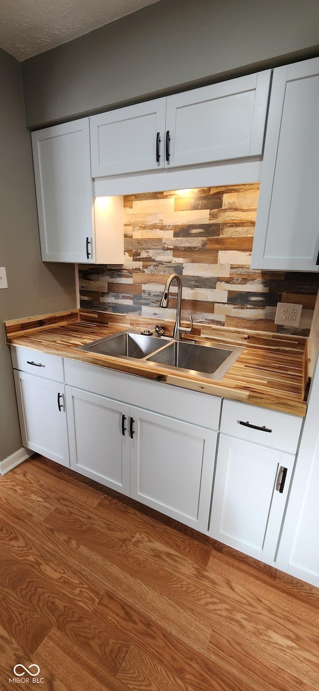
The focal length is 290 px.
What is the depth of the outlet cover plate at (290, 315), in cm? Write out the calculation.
Endpoints: (275, 313), (300, 317)
Real size: about 13.9 cm
Apparent size = sqrt((300 - 275)^2 + (317 - 313)^2) = 25 px
Depth = focal length * real size / apparent size = 290 * 13.9 / 25 = 161.2 cm
